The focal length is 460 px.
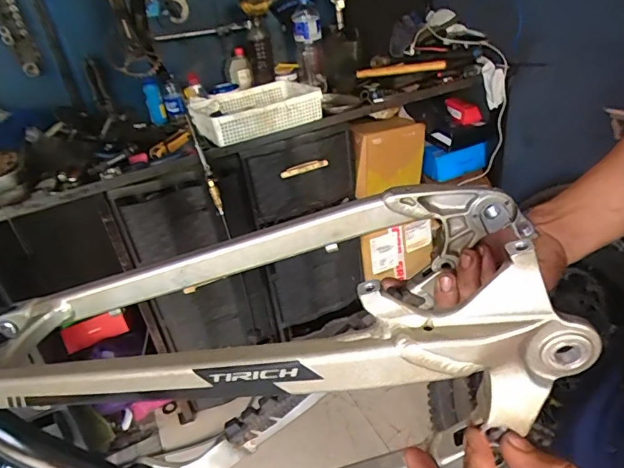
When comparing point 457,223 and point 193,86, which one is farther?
point 193,86

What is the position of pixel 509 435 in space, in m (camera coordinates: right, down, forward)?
(0.104, 0.106, 0.244)

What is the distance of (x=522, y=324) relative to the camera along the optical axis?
219 millimetres

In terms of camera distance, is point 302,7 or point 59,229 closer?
point 59,229

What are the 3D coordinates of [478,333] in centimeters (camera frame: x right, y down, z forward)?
(7.9, 4.7, 22.0)

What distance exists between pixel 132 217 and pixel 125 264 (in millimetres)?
183

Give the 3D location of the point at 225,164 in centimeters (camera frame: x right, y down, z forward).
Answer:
(-22.2, -17.8, 118.3)

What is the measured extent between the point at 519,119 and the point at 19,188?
1.36m

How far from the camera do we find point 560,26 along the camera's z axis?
1.32 m

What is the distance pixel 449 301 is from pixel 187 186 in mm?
894

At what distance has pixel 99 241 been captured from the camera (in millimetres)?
1206

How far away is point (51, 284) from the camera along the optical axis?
122.6 cm

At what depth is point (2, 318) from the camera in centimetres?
41.6

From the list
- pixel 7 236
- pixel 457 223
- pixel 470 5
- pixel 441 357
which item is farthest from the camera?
pixel 470 5

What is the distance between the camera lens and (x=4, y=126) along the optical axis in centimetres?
125.5

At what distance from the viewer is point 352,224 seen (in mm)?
376

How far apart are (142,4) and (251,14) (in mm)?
290

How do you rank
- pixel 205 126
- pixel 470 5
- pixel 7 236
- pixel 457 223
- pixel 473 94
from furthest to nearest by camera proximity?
pixel 473 94 → pixel 470 5 → pixel 205 126 → pixel 7 236 → pixel 457 223

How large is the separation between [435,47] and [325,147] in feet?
1.83

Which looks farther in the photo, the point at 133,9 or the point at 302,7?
the point at 302,7

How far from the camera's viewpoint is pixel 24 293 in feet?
3.93

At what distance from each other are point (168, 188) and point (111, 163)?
150 mm

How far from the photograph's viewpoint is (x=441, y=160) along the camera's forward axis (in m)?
1.58
